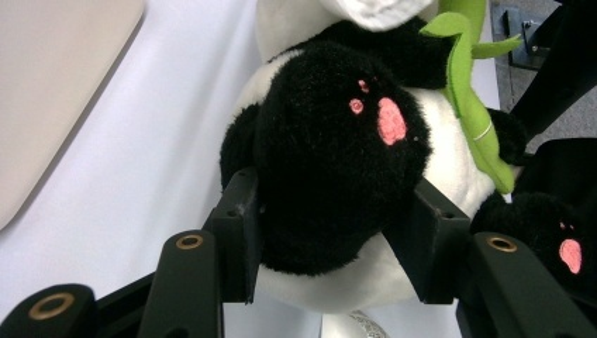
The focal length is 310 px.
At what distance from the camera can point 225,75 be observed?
259 mm

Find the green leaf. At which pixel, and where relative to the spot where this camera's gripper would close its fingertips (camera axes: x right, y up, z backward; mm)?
(465, 90), offset (61, 41, -15)

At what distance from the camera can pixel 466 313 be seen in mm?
68

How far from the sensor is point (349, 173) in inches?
3.08

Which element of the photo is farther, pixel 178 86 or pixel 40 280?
pixel 178 86

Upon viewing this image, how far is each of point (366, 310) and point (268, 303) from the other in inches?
2.48

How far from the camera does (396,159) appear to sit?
0.270ft

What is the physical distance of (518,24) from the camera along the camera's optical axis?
3.832 ft

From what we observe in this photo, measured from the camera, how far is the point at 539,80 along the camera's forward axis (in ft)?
1.33

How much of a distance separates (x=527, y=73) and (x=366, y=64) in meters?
1.35

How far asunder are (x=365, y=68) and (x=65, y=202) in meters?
0.23

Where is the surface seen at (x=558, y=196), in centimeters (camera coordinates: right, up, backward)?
(26.7, -2.8, -31.1)

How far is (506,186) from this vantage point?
151 millimetres

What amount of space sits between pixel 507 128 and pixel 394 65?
7.2 centimetres

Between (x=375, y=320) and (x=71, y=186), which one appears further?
(x=71, y=186)

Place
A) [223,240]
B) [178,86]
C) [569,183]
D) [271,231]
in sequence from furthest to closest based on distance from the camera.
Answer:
1. [569,183]
2. [178,86]
3. [271,231]
4. [223,240]

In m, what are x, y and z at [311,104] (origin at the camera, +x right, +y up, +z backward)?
(0.003, 0.016, -0.078)

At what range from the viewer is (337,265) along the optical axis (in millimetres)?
102
